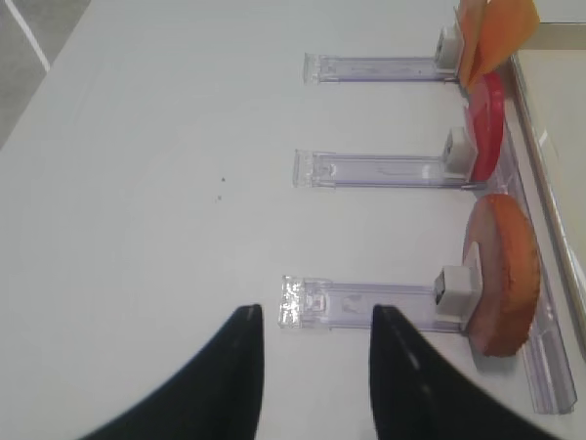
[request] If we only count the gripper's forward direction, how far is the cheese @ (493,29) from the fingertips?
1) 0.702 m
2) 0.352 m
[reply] 2
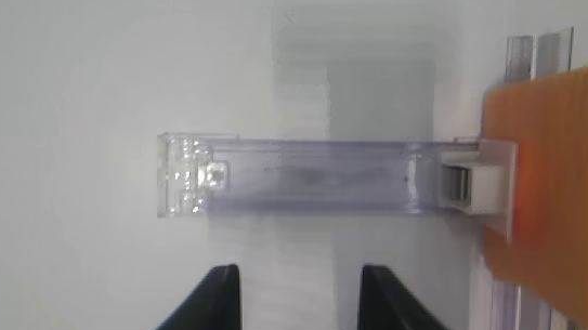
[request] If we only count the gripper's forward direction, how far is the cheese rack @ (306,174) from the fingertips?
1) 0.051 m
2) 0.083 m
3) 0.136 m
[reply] 3
